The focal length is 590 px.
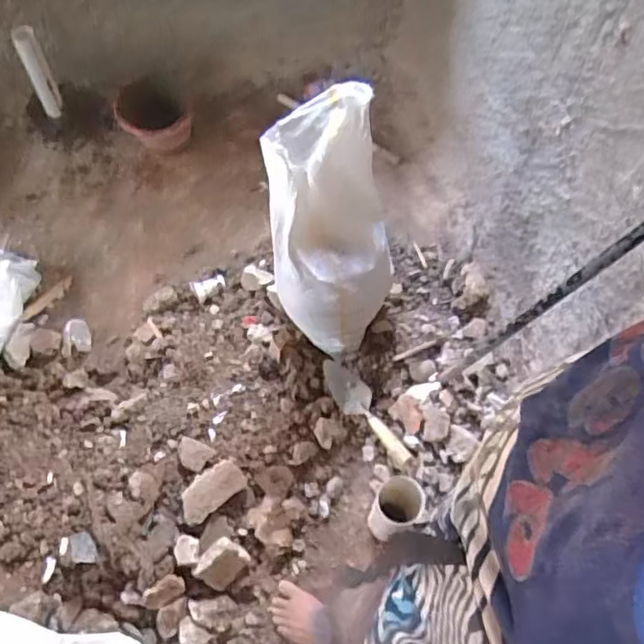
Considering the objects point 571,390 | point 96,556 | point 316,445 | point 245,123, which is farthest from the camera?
point 245,123

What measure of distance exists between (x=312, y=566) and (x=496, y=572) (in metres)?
0.999

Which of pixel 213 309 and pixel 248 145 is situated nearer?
pixel 213 309

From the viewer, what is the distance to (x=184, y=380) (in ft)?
4.525

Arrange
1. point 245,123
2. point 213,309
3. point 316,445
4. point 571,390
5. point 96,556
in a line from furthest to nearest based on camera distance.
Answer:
1. point 245,123
2. point 213,309
3. point 316,445
4. point 96,556
5. point 571,390

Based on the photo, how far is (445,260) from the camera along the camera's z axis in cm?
154.6

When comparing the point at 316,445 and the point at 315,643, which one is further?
the point at 316,445

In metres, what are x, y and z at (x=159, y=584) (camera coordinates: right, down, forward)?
(-0.326, 0.526, 1.175)

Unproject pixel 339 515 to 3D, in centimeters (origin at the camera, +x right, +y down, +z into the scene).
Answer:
(4.0, 43.1, 130.7)

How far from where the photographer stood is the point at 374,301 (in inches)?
53.43

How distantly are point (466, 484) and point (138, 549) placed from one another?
95.1 cm

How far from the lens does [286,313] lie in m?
1.441

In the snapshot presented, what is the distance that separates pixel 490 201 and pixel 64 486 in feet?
3.828

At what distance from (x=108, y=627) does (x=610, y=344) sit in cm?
108.8

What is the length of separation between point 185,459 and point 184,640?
13.76 inches

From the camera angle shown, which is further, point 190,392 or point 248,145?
point 248,145

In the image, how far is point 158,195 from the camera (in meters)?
1.641

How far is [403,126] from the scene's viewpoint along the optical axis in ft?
5.604

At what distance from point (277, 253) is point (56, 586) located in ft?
2.575

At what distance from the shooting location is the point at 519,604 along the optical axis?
26.6 centimetres

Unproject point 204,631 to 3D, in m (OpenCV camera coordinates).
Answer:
(-0.233, 0.612, 1.164)

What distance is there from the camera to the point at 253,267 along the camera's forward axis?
1.527 metres

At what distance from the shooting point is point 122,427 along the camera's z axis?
4.358 feet
